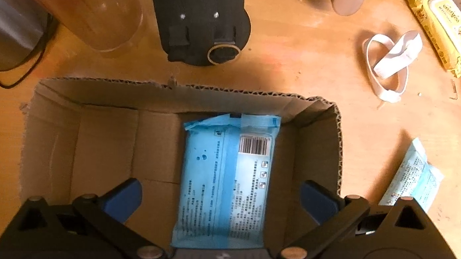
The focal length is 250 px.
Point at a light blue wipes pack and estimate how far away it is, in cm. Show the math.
Location: (227, 168)
Endpoints: (182, 177), (268, 186)
Apparent span = sqrt((268 - 182)^2 + (186 - 177)^2) = 86 px
True span ≈ 7.0 cm
Depth = focal length * true span / apparent span = 250 * 7.0 / 86 = 20.3 cm
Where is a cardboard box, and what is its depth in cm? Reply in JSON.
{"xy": [94, 134], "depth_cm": 21.9}
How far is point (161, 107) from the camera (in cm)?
20.6
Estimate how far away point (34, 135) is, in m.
0.159
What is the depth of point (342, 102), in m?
0.229
